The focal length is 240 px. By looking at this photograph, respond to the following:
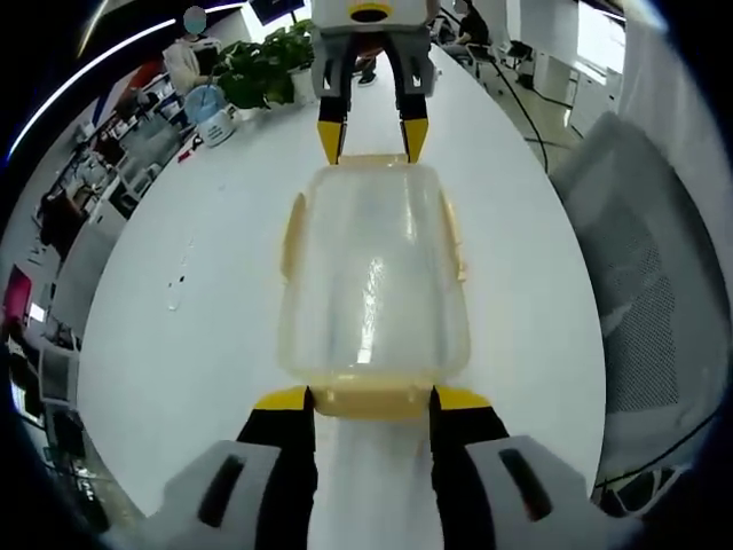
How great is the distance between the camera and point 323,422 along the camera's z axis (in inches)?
7.59

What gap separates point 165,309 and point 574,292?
0.58 m

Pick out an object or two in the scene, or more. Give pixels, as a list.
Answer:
- clear plastic food container (373, 292)

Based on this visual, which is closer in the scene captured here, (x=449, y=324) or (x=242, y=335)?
(x=449, y=324)

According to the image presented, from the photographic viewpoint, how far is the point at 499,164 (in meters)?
0.32

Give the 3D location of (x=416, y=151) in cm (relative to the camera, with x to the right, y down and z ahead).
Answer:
(3.9, -10.8, 19.2)

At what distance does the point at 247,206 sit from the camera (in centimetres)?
35.6

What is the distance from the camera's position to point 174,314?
0.28 m

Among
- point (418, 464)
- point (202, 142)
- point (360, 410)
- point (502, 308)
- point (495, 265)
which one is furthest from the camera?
point (202, 142)

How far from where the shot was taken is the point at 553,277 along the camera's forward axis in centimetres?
22.2

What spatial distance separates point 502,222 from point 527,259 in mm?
58

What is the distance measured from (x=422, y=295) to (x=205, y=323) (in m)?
0.27

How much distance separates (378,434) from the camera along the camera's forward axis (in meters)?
0.18

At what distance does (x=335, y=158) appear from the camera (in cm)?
19.4

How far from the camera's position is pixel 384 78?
0.59 m

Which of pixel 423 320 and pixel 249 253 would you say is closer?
pixel 423 320

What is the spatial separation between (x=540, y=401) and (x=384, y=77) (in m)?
0.89

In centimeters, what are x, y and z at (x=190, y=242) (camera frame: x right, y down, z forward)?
(-32.9, -5.9, 34.8)
